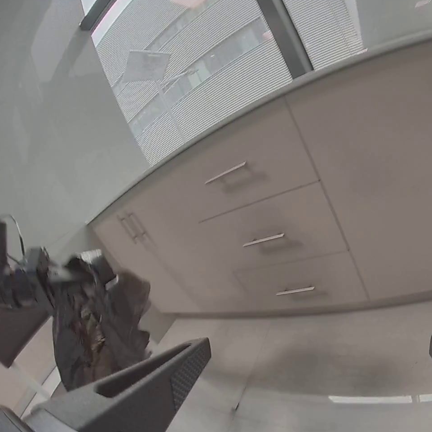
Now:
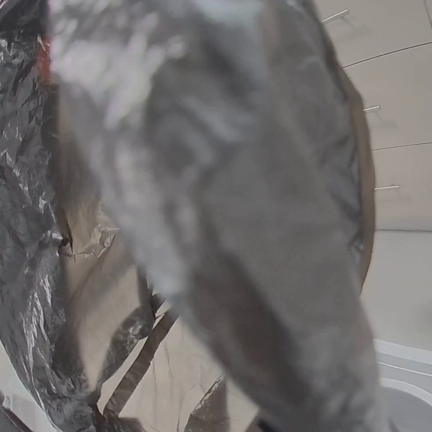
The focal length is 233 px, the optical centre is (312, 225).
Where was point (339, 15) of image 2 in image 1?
[239, 166]
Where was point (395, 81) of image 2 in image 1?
[293, 213]
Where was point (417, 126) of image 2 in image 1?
[318, 243]
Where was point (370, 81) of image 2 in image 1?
[274, 214]
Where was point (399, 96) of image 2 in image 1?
[299, 223]
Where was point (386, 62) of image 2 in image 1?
[283, 199]
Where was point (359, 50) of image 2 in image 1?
[260, 190]
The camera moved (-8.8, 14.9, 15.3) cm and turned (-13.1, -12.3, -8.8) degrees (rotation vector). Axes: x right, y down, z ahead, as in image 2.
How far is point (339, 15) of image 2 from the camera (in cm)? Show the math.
Same point in image 1: (239, 166)
Lens distortion: too large to triangulate
Depth ~ 40.4 cm
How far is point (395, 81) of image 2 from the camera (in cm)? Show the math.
Same point in image 1: (293, 213)
Lens distortion: too large to triangulate
Depth ~ 46.0 cm
